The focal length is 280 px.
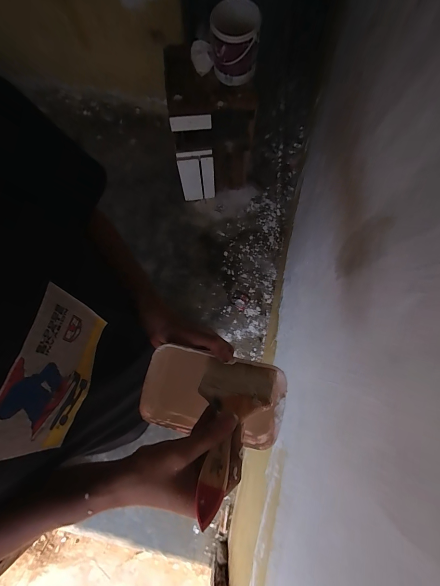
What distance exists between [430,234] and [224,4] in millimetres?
1055

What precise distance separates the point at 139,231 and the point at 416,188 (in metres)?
1.370

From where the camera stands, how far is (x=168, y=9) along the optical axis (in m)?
1.134

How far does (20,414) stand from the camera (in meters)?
0.229

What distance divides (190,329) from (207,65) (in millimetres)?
1193

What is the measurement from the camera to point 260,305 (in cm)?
146.9

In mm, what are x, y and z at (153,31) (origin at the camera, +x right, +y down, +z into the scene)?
(-293, -1151, 1213)

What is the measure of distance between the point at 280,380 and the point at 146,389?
181 mm

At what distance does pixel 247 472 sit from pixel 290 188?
4.728ft

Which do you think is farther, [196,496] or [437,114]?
[437,114]

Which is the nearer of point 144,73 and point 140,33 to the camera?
point 140,33

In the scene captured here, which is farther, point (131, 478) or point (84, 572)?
point (84, 572)

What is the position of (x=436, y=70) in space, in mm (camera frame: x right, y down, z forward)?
(339, -349, 431)

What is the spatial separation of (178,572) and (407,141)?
1759mm

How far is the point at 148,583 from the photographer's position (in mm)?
1230

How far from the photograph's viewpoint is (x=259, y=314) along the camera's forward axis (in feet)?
4.782

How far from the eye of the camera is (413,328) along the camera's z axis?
0.341m

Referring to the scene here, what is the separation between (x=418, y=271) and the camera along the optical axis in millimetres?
352

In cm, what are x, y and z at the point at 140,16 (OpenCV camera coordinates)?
(-34.2, -118.7, 118.3)

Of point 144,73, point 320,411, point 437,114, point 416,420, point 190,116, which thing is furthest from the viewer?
point 144,73

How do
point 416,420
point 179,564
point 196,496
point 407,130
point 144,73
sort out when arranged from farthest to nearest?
point 144,73 → point 179,564 → point 407,130 → point 416,420 → point 196,496

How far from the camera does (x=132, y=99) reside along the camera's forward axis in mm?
1600

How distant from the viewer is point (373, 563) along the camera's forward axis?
331 mm
